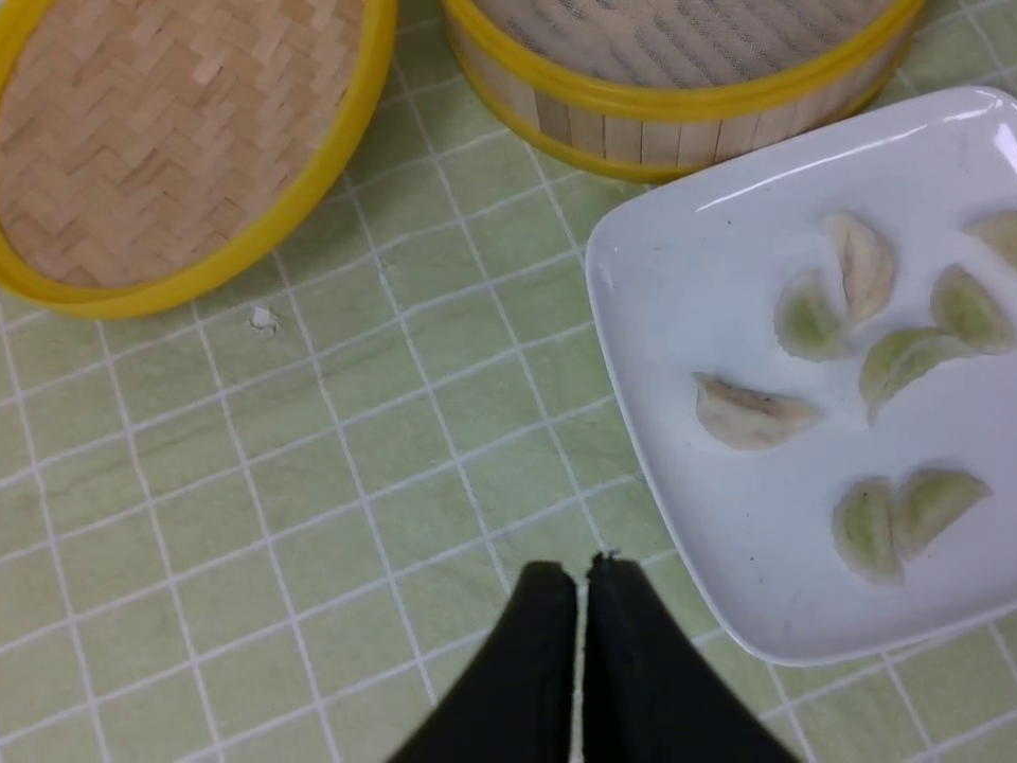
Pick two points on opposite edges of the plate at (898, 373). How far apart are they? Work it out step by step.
Real size ≈ 23.8 cm
Edge pixels: (807, 135), (992, 616)
Size in pixels = √((992 - 807)² + (616 - 135)²) = 515 px
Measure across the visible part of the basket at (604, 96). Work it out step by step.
Real size ≈ 20.0 cm
Edge pixels: (477, 91), (877, 91)
Size in pixels = 877 - 477 = 400 px
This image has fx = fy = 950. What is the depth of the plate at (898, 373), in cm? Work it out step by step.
Depth = focal length × real size / size in pixels = 950 × 23.8 / 515 = 43.9 cm
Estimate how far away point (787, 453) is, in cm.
43.8
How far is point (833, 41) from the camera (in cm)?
47.2
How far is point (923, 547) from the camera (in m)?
0.420
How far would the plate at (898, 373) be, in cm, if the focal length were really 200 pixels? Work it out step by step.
Depth = focal length × real size / size in pixels = 200 × 23.8 / 515 = 9.2 cm
